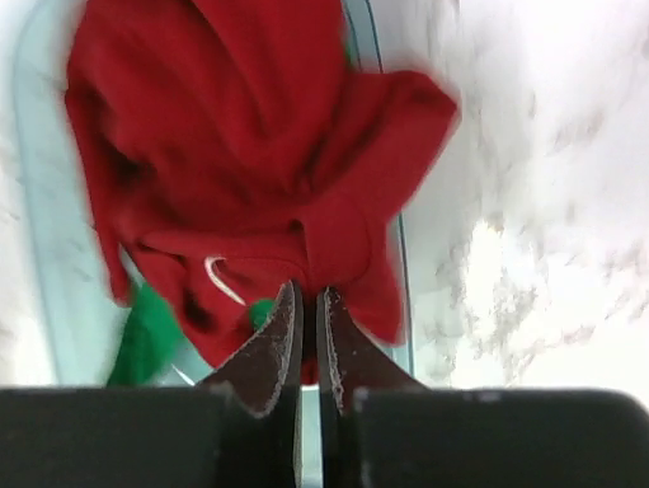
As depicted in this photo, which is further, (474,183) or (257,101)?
(474,183)

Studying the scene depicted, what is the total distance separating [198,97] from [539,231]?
0.818 feet

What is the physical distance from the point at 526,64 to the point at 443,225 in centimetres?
12.6

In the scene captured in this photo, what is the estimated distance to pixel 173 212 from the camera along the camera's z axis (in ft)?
1.02

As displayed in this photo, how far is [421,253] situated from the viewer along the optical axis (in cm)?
37.4

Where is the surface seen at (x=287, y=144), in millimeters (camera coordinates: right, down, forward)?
(-20, -53, 262)

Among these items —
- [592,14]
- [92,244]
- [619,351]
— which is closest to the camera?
[592,14]

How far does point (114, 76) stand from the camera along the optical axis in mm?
287

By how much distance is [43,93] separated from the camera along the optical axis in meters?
0.42

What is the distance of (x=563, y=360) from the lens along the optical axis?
36.4cm

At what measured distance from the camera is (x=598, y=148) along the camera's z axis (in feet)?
1.12

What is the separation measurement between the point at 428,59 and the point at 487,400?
1.172ft

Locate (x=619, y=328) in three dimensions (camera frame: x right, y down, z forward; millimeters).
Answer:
(208, 60, 353)

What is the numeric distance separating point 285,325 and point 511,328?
0.30 metres

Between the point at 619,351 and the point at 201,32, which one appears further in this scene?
the point at 619,351

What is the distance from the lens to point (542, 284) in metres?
0.36

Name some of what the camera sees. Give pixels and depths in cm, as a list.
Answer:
- green shirt (149, 341): 40.9 cm

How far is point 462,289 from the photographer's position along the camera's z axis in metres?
0.37
